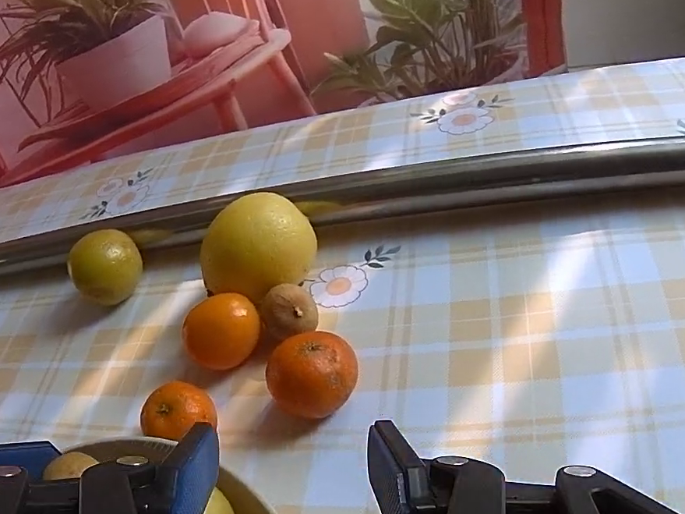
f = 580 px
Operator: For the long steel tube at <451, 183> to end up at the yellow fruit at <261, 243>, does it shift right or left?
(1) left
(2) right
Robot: (1)
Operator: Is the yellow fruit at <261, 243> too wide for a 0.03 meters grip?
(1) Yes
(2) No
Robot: (1)
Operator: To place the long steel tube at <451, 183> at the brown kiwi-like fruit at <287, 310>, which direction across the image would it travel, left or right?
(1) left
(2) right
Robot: (1)
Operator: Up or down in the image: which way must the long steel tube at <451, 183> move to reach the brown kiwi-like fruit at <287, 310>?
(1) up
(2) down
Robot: (2)
